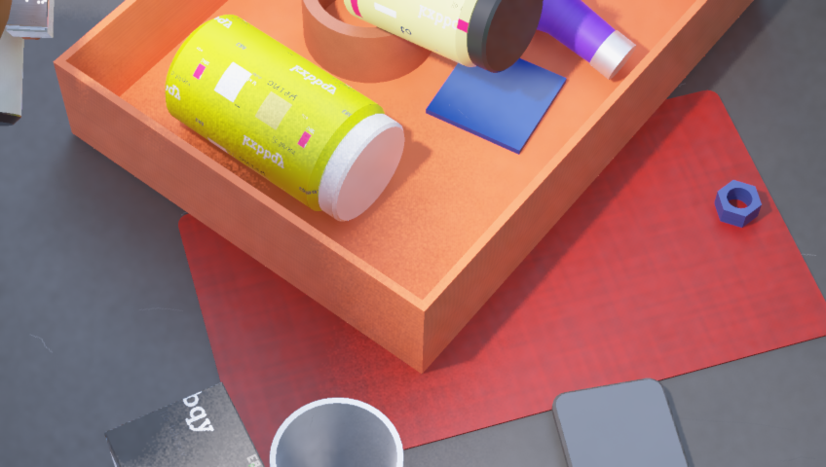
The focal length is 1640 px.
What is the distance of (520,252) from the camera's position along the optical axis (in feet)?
3.420

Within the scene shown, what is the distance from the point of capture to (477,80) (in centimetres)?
112.8

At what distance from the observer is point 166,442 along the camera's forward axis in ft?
2.585

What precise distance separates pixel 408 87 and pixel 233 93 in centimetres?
14.7

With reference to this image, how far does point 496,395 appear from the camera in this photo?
3.286ft

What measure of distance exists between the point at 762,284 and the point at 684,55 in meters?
0.170

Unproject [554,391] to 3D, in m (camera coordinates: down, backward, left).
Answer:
(0.097, -1.004, -0.087)

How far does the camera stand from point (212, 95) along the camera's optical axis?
1.040 m

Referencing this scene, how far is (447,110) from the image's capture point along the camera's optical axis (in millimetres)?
1113

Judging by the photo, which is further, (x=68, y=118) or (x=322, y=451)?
(x=68, y=118)

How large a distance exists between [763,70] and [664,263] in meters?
0.183

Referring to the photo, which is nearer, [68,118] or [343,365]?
[343,365]

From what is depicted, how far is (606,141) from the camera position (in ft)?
3.500

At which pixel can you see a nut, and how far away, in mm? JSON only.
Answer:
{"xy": [741, 195], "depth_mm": 1079}

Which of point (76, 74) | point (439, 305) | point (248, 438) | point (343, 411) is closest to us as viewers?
point (248, 438)

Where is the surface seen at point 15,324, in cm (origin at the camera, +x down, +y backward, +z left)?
(5.7, -102.7, 25.0)

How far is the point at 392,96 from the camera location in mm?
1126

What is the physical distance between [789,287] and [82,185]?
467mm
